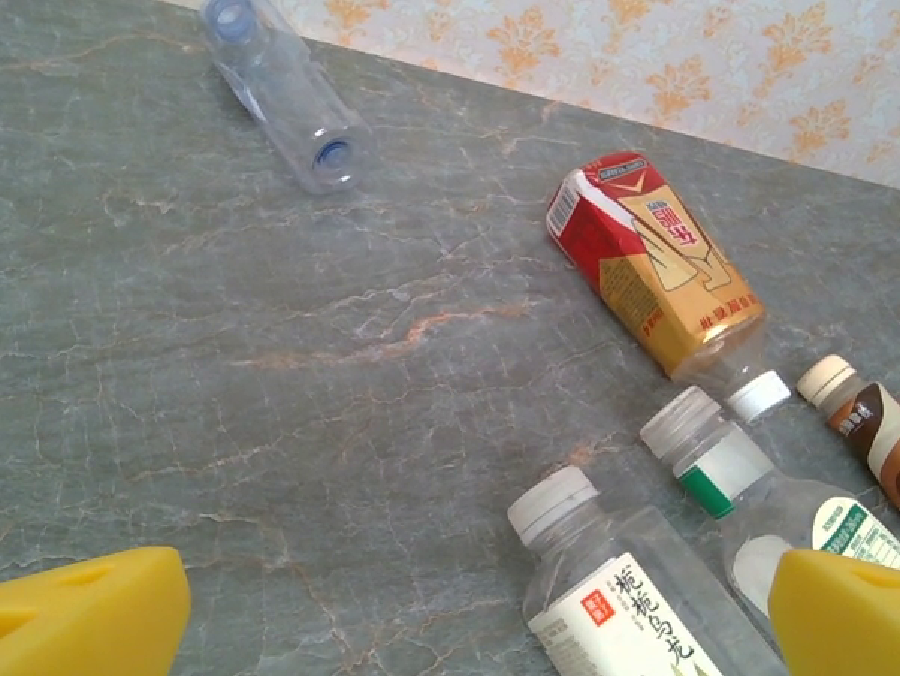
If you faced the camera, which of your ears, right or left, would be farther from the green-banded bottle @ (755, 501)? right
If the green-banded bottle @ (755, 501) slid a bit rightward in the camera's view, would the room between it and the gripper become smaller or larger? larger
Scanning the photo from top to bottom, which of the green-banded bottle @ (755, 501) or the white-labelled bottle @ (643, 619) would you reach last? the white-labelled bottle
If the photo were read like a map with north at the top, which of the white-labelled bottle @ (643, 619) or the green-banded bottle @ (755, 501) would be further north? the green-banded bottle
